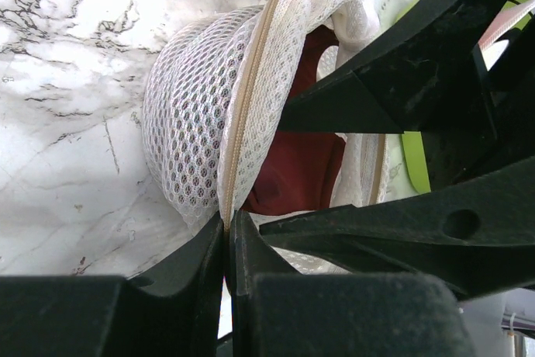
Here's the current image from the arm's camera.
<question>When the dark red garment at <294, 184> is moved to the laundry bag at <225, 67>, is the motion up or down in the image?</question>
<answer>up</answer>
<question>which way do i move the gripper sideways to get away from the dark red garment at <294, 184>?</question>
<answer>left</answer>
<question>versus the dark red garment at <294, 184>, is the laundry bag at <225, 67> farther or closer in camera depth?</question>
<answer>closer</answer>
